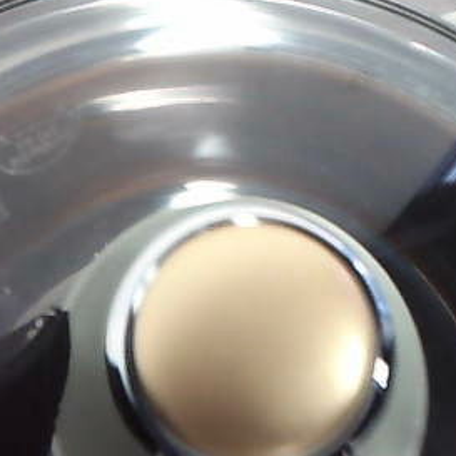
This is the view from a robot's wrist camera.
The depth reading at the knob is 5 in.
